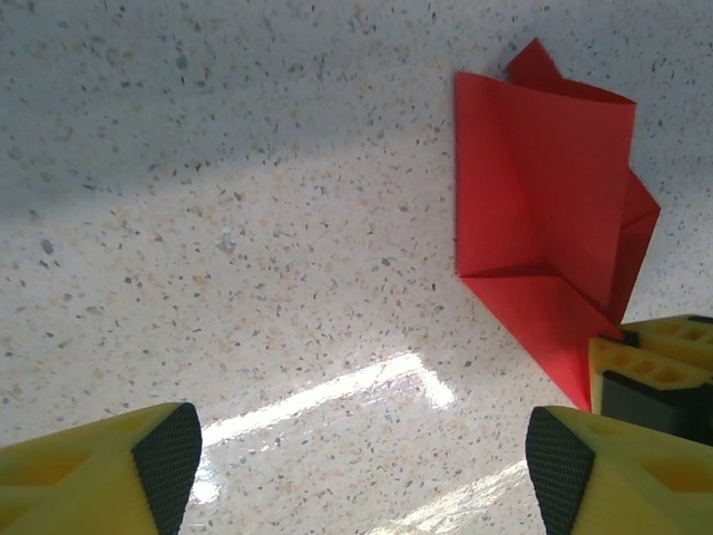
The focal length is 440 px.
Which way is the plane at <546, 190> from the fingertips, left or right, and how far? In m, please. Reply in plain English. In the left-right direction, the plane at <546, 190> is displaced from the claw by 0.086 m right.
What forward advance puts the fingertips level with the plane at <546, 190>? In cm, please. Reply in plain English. Counting only the direction the gripper points, the plane at <546, 190> is ahead of the jaw tips by 13.3 cm.
